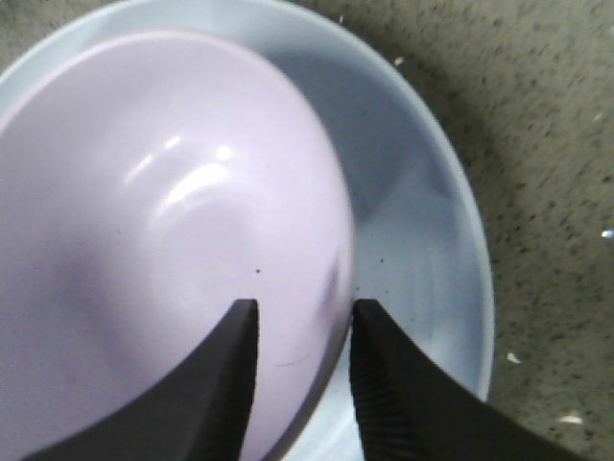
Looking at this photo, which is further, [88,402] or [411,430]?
[88,402]

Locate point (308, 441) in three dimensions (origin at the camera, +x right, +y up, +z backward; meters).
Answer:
(-0.002, -0.075, -0.158)

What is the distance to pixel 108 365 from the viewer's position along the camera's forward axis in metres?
0.168

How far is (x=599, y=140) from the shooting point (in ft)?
0.535

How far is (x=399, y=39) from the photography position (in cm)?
18.8

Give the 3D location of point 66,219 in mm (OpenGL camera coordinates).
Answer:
(-91, -2, -177)

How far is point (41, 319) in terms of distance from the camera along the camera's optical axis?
166 mm

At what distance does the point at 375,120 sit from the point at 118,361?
0.402 feet

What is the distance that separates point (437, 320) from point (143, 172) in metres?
0.121

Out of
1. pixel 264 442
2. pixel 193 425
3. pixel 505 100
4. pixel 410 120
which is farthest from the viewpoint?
pixel 505 100

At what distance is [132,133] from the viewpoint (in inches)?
6.96

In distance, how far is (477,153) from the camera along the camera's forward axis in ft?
0.564

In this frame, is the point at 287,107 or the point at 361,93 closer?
the point at 287,107

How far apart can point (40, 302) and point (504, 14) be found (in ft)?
0.641

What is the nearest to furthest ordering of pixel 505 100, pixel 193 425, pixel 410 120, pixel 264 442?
pixel 193 425 → pixel 264 442 → pixel 410 120 → pixel 505 100

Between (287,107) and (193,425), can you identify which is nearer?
(193,425)

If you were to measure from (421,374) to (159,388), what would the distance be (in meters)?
0.044

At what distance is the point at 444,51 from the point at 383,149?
5.2cm

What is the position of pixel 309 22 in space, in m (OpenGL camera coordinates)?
(-0.001, 0.066, -0.166)

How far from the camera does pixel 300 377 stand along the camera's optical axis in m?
0.140

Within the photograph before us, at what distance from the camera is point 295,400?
0.447 feet

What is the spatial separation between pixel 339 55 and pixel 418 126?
0.124ft

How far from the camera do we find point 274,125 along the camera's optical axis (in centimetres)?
15.1
